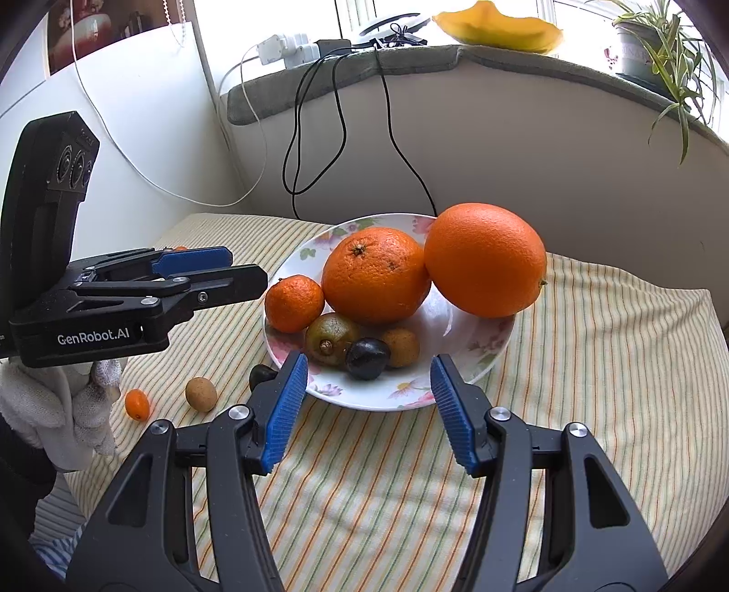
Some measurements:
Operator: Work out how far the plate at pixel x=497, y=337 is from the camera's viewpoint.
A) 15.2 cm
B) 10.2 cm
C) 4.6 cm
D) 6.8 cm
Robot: A
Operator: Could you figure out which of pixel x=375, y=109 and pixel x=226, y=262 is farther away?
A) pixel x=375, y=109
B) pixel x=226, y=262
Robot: A
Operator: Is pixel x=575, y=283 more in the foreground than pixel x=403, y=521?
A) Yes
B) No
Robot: B
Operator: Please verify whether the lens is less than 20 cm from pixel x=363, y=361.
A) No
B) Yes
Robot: B
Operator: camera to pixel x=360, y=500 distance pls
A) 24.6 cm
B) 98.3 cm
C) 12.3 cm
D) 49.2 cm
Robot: C
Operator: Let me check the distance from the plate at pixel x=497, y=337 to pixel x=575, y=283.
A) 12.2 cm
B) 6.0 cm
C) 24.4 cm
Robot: A
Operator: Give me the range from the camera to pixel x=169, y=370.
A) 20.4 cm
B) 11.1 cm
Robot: A
